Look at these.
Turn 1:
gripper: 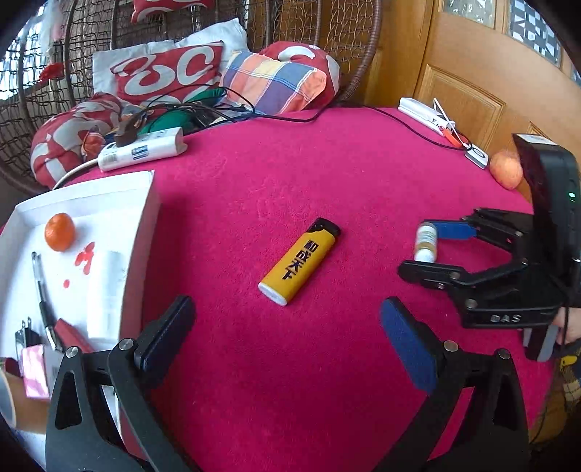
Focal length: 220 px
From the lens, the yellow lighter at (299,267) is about 0.15 m away.
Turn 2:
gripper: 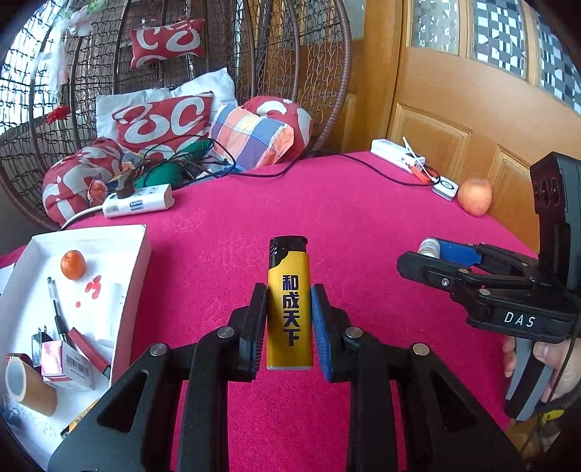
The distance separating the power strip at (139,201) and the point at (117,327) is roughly 0.23 m.
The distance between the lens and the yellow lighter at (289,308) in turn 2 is 0.11 m.
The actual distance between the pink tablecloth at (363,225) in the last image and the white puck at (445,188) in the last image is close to 0.29 m.
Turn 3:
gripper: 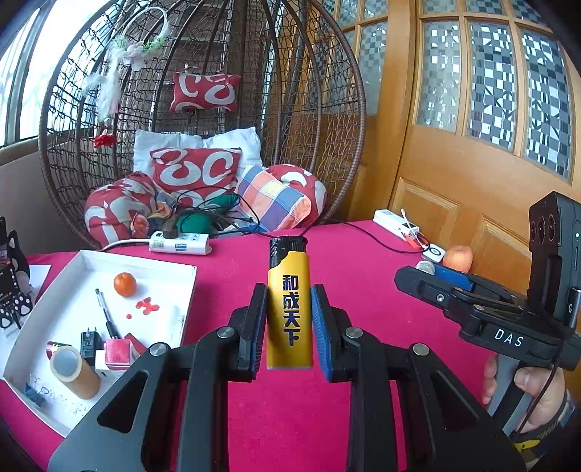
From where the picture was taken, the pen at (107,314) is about 0.24 m away.
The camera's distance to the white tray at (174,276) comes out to 0.34 m.
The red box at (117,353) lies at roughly 0.16 m from the camera.
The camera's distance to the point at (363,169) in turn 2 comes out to 0.48 m.
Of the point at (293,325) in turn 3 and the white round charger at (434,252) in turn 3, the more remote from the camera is the white round charger at (434,252) in turn 3.
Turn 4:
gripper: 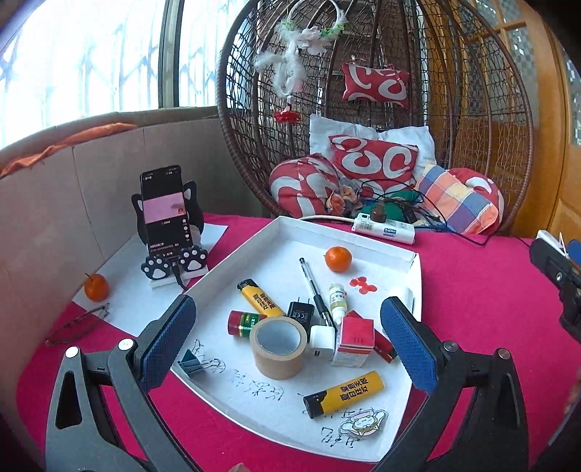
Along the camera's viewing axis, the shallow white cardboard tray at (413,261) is 0.32 m out.
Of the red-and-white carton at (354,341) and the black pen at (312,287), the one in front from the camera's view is the red-and-white carton.
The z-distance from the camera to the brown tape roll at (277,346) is 0.18 m.
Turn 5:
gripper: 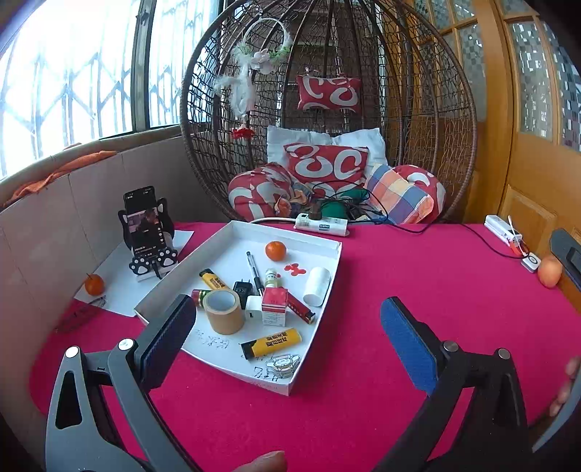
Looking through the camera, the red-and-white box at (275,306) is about 0.28 m away.
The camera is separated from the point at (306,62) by 0.84 m.
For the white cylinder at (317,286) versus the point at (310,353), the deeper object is the white cylinder at (317,286).
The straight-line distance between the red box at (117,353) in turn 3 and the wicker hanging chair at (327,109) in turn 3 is 0.93 m.
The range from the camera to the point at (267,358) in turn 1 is 0.12 m.
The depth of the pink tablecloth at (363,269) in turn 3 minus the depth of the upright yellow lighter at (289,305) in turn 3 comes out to 0.36 m.
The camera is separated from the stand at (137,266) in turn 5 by 0.36 m.
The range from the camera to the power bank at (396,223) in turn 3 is 0.64 m.
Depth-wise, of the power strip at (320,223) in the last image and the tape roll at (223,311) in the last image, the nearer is the tape roll.
